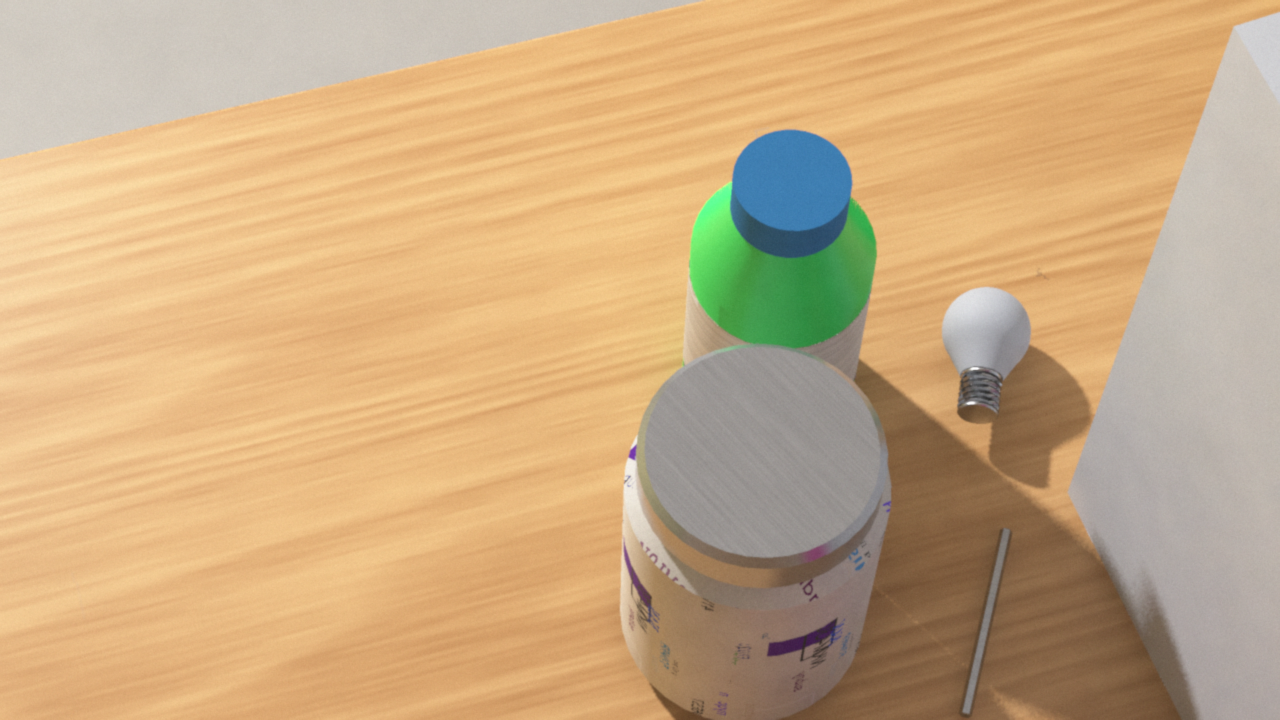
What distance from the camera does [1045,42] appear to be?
2.721ft

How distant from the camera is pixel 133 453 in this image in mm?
756

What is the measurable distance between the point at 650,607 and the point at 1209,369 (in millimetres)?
151

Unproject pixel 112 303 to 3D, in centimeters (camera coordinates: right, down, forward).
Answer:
(-15.2, -1.6, 77.9)

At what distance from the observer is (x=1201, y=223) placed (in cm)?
60.9

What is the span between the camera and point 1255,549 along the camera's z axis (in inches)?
25.12

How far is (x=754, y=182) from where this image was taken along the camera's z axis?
67.6cm

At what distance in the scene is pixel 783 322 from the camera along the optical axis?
0.693 m

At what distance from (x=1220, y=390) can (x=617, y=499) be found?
190 millimetres

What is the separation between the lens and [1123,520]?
0.718 metres

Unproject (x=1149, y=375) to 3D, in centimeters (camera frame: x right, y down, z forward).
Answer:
(12.6, 0.4, 66.8)

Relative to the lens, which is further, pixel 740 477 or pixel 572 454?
pixel 572 454

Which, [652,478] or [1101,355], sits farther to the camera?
[1101,355]

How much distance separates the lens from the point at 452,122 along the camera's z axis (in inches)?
31.94

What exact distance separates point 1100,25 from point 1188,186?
0.233m

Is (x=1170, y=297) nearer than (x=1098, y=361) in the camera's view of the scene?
Yes

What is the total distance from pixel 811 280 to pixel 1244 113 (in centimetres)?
14.7
